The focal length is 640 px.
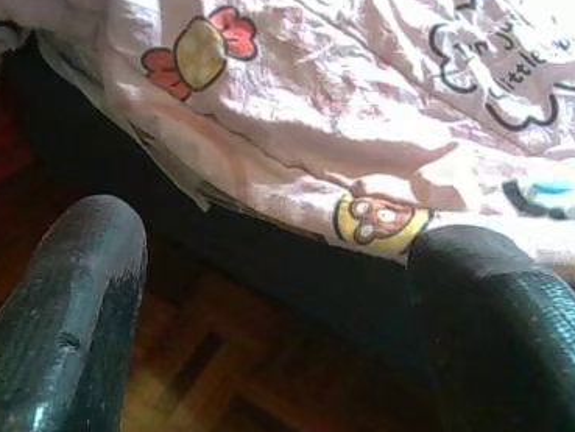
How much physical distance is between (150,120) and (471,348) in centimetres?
50.5

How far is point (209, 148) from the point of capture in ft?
1.757

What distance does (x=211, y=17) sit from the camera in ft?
1.748

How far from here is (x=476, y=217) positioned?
46.2 cm

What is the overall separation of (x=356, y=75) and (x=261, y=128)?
0.290 ft

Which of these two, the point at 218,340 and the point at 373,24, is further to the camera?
the point at 218,340

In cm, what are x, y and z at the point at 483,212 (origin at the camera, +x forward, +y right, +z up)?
(46.7, 14.1, 0.2)

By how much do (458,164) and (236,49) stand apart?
8.07 inches

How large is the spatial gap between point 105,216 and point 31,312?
2.7 cm

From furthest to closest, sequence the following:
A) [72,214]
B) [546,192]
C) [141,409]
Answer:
[141,409]
[546,192]
[72,214]

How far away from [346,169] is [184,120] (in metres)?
0.151

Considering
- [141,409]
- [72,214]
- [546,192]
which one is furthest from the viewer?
[141,409]

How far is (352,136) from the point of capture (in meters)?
0.494

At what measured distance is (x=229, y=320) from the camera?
85.9cm

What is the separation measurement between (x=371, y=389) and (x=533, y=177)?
0.451 m

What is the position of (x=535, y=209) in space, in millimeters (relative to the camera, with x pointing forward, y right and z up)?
(473, 180, 5)

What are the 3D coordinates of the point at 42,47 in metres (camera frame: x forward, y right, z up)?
(0.693, -0.281, 0.193)

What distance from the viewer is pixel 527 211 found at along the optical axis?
47.3 centimetres

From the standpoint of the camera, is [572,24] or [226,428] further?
[226,428]

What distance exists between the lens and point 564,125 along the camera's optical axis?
1.645 ft

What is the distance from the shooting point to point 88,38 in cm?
59.5

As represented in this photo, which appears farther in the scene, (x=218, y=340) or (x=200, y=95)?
(x=218, y=340)

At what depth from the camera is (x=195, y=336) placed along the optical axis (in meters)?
0.842
